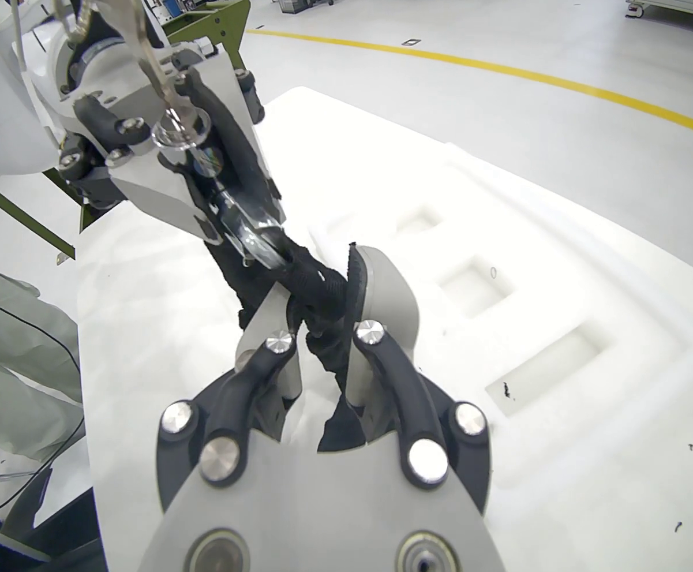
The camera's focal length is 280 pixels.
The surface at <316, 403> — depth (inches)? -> About 10.5in
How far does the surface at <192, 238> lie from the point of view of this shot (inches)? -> About 17.0in
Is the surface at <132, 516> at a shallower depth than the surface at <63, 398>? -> Yes
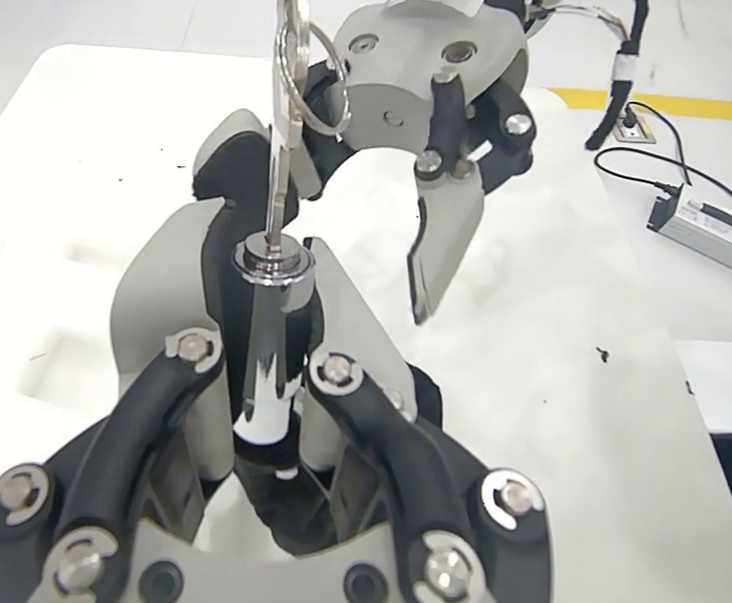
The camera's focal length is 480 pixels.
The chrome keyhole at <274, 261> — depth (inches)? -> About 3.7in
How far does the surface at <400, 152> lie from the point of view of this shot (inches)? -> About 18.6in
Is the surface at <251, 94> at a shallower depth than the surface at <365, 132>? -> No
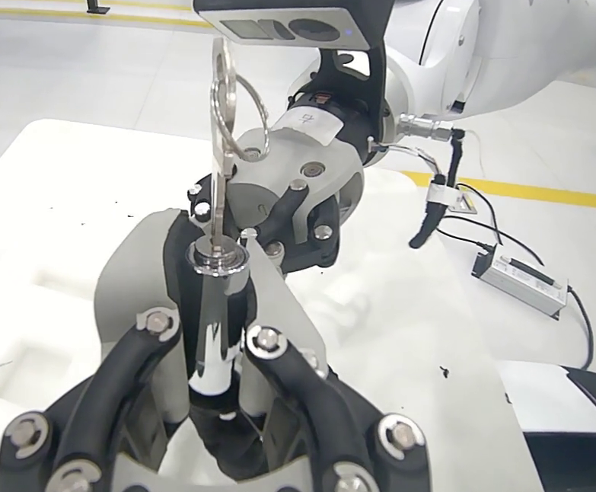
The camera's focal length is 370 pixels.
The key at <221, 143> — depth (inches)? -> About 3.6in
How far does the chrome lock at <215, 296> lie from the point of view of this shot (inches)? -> About 3.6in
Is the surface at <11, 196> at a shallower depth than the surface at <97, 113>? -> Yes
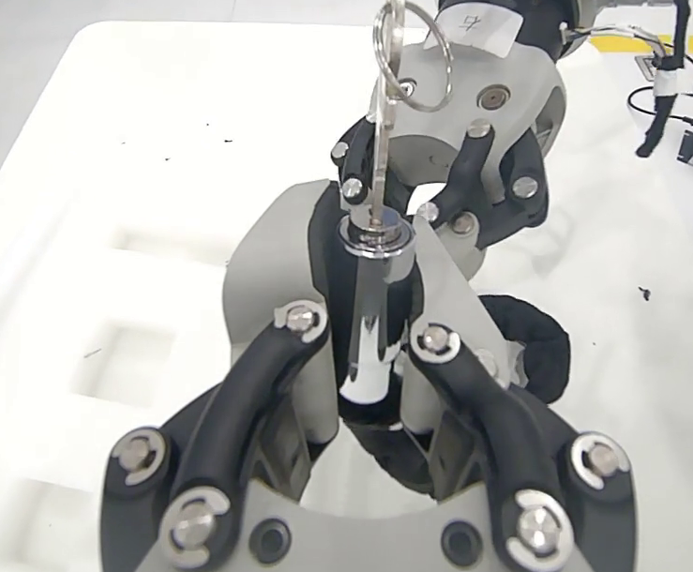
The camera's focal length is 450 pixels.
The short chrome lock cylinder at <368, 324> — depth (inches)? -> About 4.1in
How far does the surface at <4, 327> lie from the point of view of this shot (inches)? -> About 12.3in
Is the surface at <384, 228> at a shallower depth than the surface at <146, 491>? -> No
